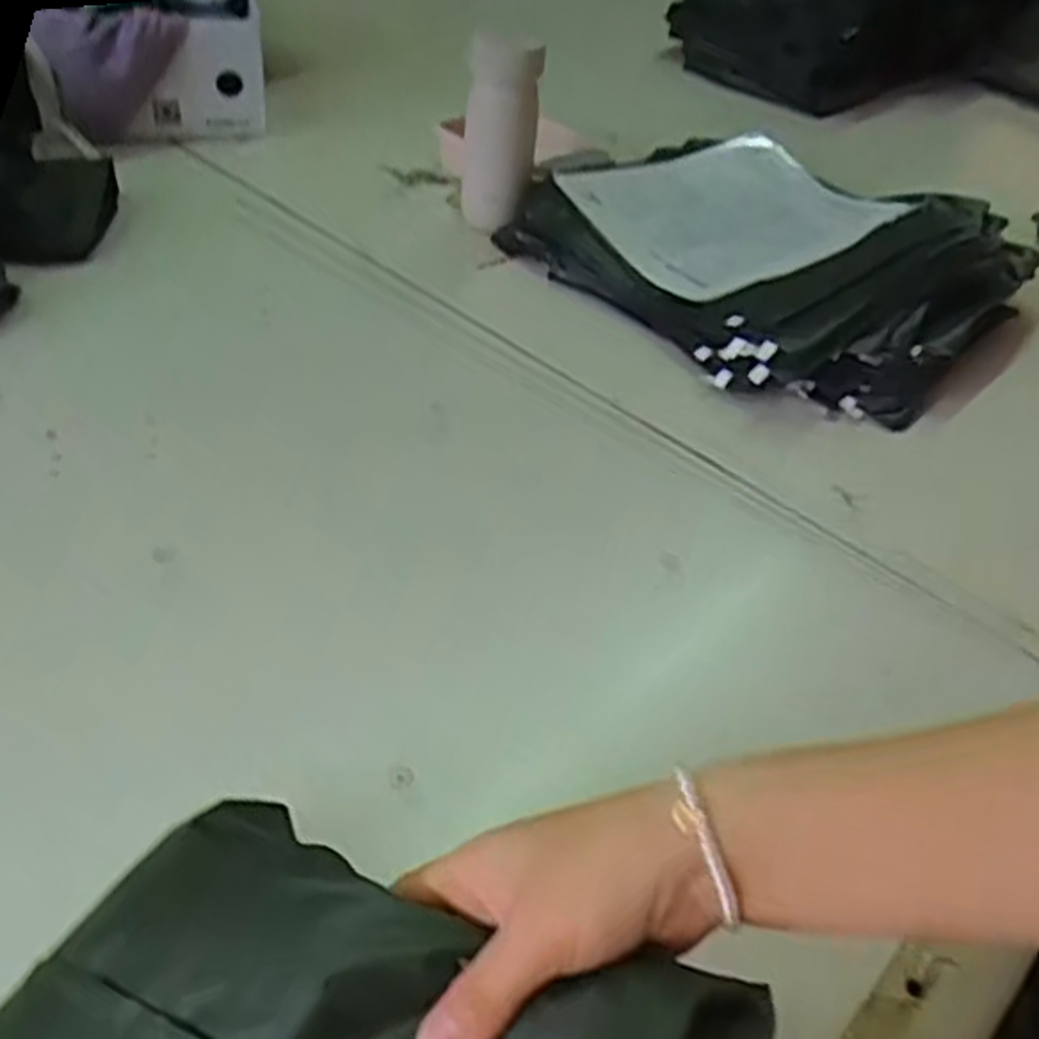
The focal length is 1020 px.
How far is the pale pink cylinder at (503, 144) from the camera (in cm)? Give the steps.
Opposite edges: (508, 36), (490, 233)
True span ≈ 18.2 cm
Apparent span = √((508 − 490)² + (233 − 36)²) = 198 px
Depth = focal length × true span / apparent span = 1020 × 18.2 / 198 = 93.8 cm
